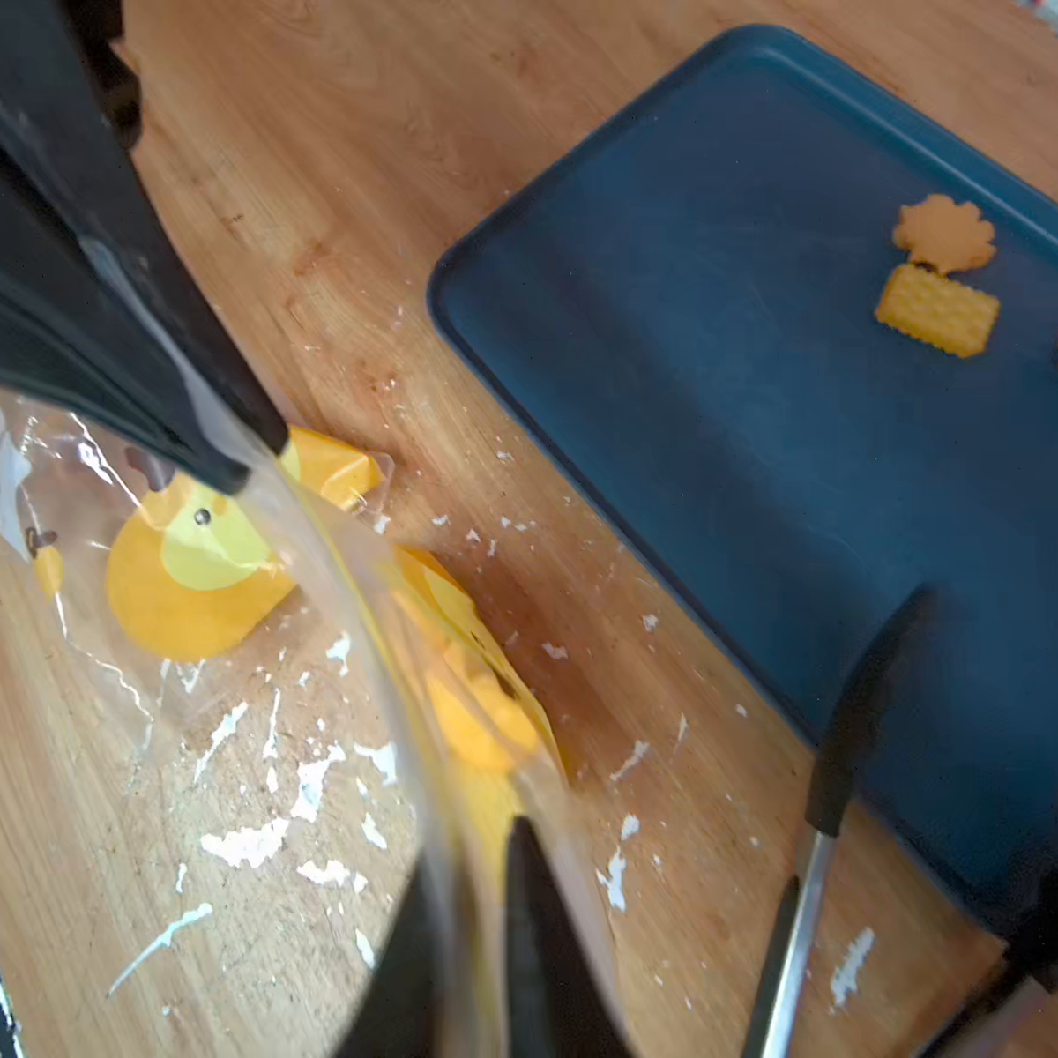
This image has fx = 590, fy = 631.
Input: Hey, how wide's the yellow rectangular cookie @ <926, 306> in centimeters?
Output: approx. 3.3 cm
Input: Distance, the yellow rectangular cookie @ <926, 306> to the blue tray @ <814, 465> in centimeters?
Output: approx. 9.3 cm
Input: how far away is the blue tray @ <814, 465> from the camera in this shot
[centimeters]
Output: approx. 28.1 cm
Input: How far away does the yellow rectangular cookie @ <926, 306> sit from the point where this was shot in centimeters?
Output: approx. 28.8 cm
